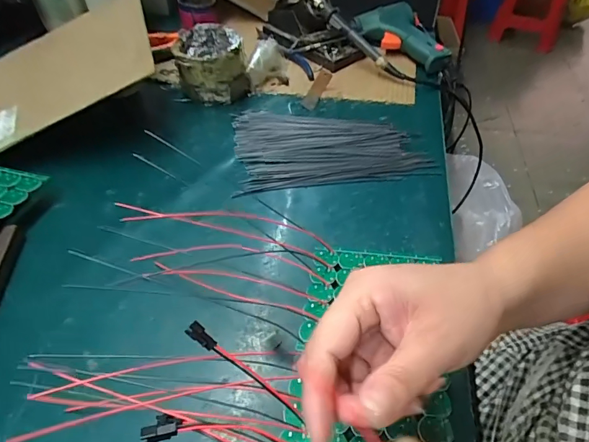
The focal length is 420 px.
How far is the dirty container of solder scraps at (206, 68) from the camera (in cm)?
52.5
